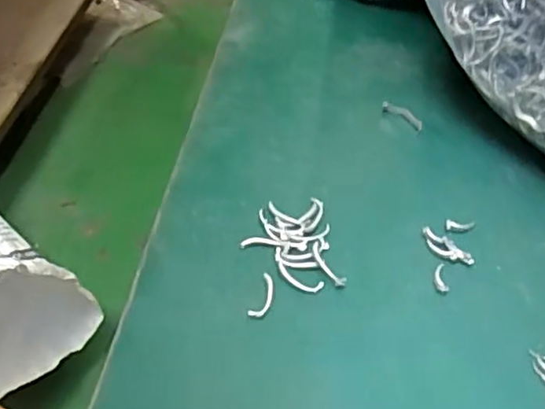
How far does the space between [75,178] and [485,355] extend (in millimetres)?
1209

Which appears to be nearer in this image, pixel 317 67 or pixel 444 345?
pixel 444 345

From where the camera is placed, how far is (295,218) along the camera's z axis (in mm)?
391

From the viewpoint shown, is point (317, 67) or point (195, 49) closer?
point (317, 67)

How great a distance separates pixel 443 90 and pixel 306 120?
112 millimetres

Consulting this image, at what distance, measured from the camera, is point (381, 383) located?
0.326 m

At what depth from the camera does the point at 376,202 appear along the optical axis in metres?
0.404

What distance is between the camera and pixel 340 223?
0.392 meters

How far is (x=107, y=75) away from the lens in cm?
158.4

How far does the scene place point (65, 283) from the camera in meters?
0.911

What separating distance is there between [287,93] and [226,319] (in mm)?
198

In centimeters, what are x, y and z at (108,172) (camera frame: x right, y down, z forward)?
(-36.7, -7.2, 140.3)

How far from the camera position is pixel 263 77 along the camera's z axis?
48.8cm

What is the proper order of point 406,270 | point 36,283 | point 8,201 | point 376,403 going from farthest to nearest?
point 8,201
point 36,283
point 406,270
point 376,403

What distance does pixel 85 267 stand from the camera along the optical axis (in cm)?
126.5

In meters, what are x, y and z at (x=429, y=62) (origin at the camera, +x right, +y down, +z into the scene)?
(0.126, -0.114, 0.500)

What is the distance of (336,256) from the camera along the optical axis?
0.378 meters

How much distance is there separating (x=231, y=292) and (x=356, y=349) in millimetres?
77

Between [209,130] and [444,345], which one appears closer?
[444,345]

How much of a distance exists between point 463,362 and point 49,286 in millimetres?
725

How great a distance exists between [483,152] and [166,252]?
9.14 inches

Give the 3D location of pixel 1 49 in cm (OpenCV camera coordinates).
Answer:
(-57.7, -33.0, 133.2)

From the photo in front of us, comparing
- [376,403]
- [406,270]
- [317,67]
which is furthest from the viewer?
[317,67]
